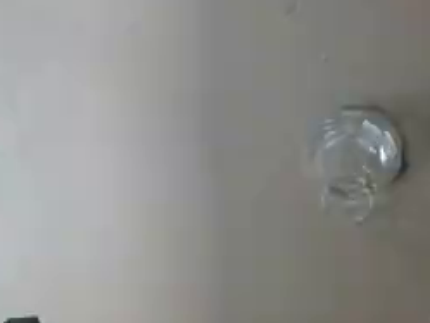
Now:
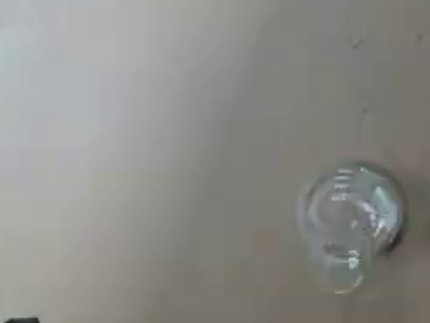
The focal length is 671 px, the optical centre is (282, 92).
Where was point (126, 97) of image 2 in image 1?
[116, 143]
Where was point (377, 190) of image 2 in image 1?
[364, 124]
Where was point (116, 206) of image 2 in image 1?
[149, 242]
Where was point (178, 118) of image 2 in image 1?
[169, 140]
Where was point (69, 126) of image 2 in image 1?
[79, 190]
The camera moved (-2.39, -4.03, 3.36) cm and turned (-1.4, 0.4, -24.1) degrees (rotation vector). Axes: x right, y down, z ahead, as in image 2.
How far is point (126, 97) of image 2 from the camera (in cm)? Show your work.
Same point in image 1: (116, 143)
Lens distortion: small
Without the rotation = (116, 143) rotated by (1.4, -0.4, 24.1) degrees = (108, 54)
Shift in y = 54 - 97 = -43 px
Pixels from centre = 54 - 92 = -38 px
Depth = (focal length * move down - pixels from centre * move ahead) / shift = (671 * (-4.03) - (-38) * 3.36) / (-43) = (-2704.13 - (-127.68)) / (-43) = -2576.45 / (-43) = 59.9 cm
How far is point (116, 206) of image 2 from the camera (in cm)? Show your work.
Same point in image 1: (149, 242)
Lens distortion: small
Without the rotation = (149, 242) rotated by (1.4, -0.4, 24.1) degrees = (99, 158)
Shift in y = 158 - 206 = -48 px
Pixels from centre = 158 - 92 = 66 px
Depth = (focal length * move down - pixels from centre * move ahead) / shift = (671 * (-4.03) - 66 * 3.36) / (-48) = (-2704.13 - 221.76) / (-48) = -2925.89 / (-48) = 61.0 cm
